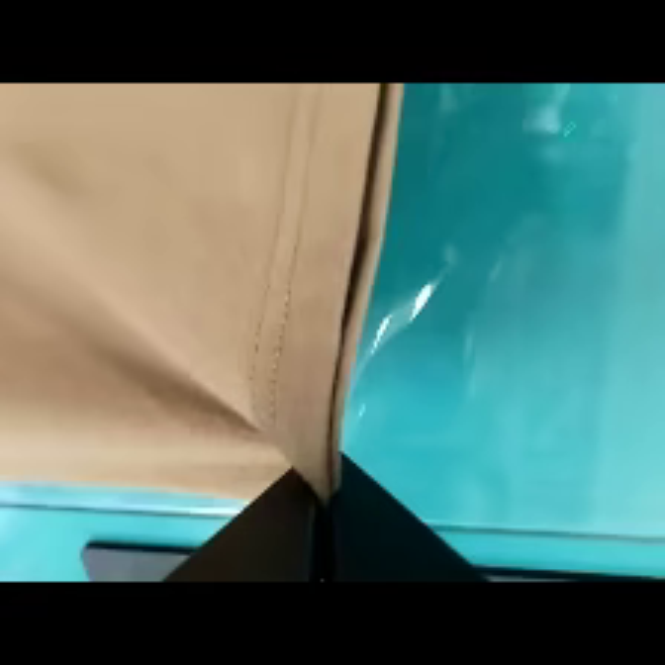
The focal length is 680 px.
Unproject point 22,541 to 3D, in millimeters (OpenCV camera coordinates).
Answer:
(-133, 86, 341)

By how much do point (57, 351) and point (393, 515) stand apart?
17.2cm

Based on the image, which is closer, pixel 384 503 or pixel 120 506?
pixel 384 503

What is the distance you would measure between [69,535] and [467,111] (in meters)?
0.260

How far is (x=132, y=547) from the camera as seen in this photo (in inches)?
12.83

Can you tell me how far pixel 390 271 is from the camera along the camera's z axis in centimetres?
22.2

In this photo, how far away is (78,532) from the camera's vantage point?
0.328m

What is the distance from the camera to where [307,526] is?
123 millimetres

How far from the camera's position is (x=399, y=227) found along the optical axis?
21.4 cm

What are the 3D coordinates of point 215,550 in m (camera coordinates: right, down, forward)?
(-0.012, 0.030, 0.112)

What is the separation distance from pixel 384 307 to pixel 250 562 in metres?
0.138

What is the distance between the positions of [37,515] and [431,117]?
0.830ft

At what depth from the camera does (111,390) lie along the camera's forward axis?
263 millimetres

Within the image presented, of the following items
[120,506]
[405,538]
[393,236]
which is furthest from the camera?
[120,506]

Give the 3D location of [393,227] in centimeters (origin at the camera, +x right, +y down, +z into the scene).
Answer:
(3.3, -4.5, 21.4)

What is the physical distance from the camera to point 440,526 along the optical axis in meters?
0.280

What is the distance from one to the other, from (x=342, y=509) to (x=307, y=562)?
2.4cm

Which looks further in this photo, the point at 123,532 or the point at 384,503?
the point at 123,532

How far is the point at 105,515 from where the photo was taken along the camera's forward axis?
318 mm

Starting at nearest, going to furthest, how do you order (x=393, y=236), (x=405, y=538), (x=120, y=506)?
1. (x=405, y=538)
2. (x=393, y=236)
3. (x=120, y=506)

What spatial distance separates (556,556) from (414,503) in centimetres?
6.2

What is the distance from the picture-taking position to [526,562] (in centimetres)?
28.2
